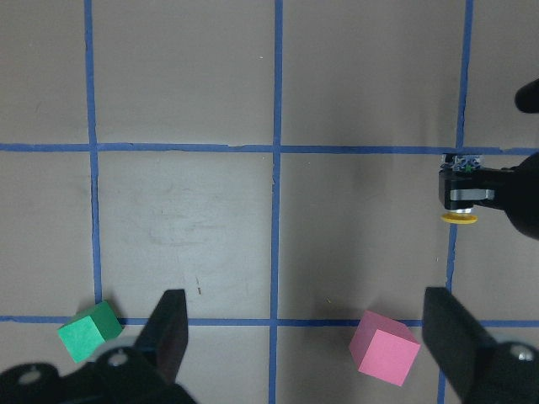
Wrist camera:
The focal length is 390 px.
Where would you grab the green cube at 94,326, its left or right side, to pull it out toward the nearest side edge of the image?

left

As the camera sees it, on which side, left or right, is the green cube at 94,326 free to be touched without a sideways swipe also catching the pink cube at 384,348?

left

